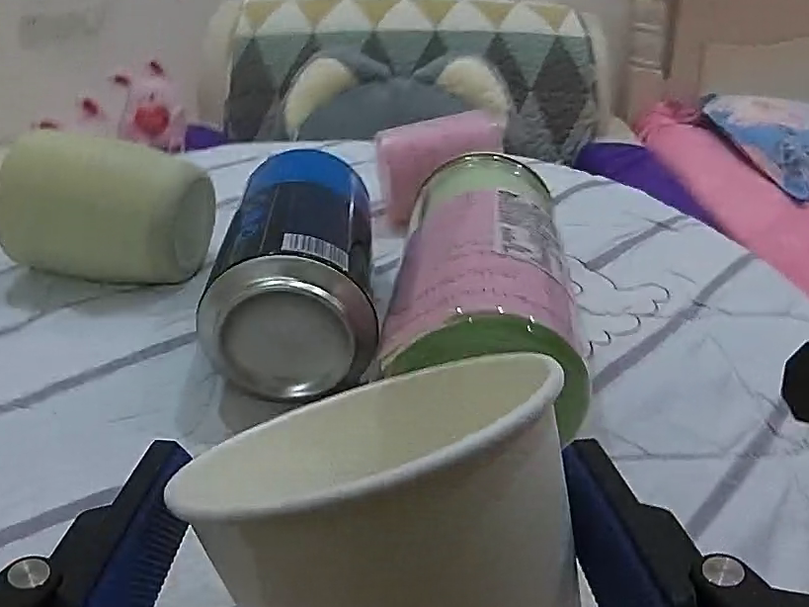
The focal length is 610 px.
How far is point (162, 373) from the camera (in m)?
0.23
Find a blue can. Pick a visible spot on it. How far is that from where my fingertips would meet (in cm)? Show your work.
Where the fingertips would meet: pixel (371, 447), depth ≈ 13.1 cm
Blue can: pixel (291, 273), depth ≈ 19.8 cm
Ahead = object depth - fingertip depth = 19.8 - 13.1 = 6.7 cm
Right of the fingertips ≈ -2.6 cm
Down from the fingertips ≈ -4.0 cm
Straight-line distance = sqrt(ahead^2 + right^2 + down^2) = sqrt(6.7^2 + (-2.6)^2 + (-4.0)^2) = 8.2 cm
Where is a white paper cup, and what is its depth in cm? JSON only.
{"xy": [415, 589], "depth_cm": 7.3}
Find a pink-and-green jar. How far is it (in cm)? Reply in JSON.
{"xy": [484, 273], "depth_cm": 17.8}
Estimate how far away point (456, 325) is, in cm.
16.2
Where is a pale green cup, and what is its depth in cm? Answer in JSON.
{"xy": [104, 223], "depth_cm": 26.6}
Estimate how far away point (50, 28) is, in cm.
120.3
